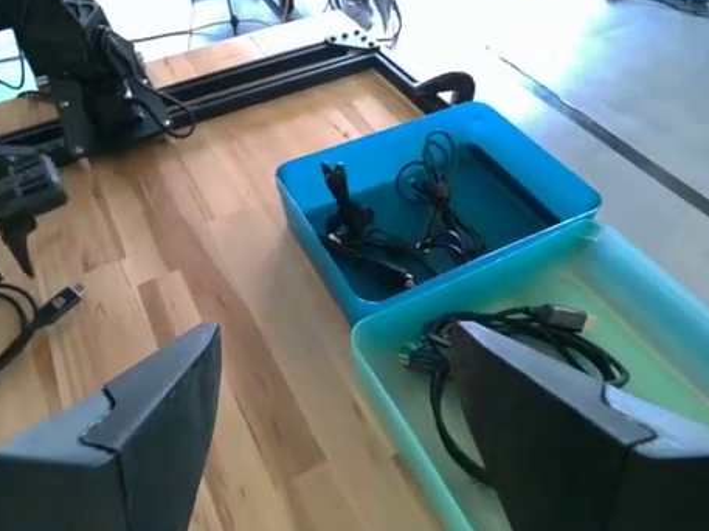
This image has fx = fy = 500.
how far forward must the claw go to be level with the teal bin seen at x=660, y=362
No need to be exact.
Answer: Around 263 millimeters to go.
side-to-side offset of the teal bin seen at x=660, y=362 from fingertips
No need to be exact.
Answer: 292 millimeters right or so.
